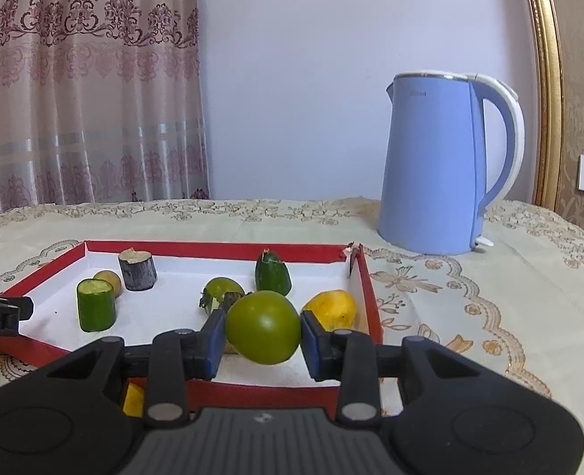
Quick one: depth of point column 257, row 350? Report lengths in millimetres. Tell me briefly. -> About 125 mm from the camera.
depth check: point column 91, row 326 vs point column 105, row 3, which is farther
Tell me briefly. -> The more distant is point column 105, row 3.
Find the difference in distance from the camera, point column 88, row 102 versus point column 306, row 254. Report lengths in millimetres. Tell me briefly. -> My estimate is 535 mm.
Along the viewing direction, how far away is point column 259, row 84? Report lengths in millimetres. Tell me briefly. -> Somewhere near 1162 mm.
